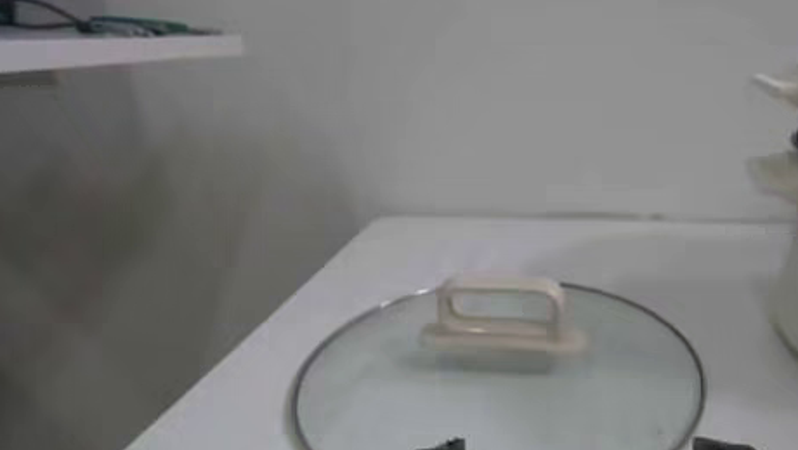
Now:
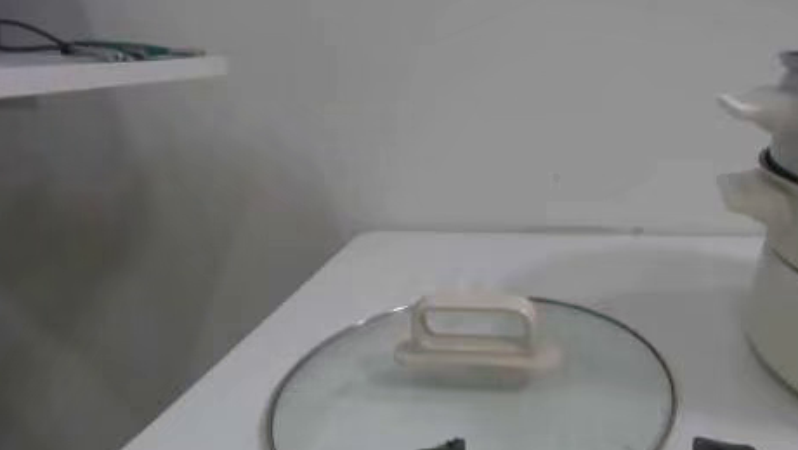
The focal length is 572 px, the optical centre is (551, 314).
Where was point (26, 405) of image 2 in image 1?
[42, 388]
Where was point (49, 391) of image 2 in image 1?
[64, 375]
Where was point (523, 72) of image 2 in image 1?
[543, 54]
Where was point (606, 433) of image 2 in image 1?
[635, 418]
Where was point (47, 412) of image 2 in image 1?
[63, 395]
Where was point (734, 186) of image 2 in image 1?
[765, 169]
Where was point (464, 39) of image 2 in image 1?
[483, 19]
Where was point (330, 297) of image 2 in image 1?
[349, 281]
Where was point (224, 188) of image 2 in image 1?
[240, 171]
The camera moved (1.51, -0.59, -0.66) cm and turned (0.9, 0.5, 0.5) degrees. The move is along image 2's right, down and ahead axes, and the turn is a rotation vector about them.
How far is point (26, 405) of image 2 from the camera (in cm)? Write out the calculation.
Same point in image 1: (42, 388)
Lens distortion: small
Corrected for the turn = (42, 388) rotated by (-0.9, -0.5, -0.5) degrees = (33, 402)
Parallax in x = 33 − 26 = 7 px, too small to triangulate
Depth by eye ≈ 90.1 cm
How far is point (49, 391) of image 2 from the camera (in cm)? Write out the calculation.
Same point in image 1: (64, 375)
Lens distortion: small
Corrected for the turn = (64, 375) rotated by (-0.9, -0.5, -0.5) degrees = (55, 389)
Parallax in x = 55 − 49 = 6 px, too small to triangulate
Depth by eye ≈ 88.6 cm
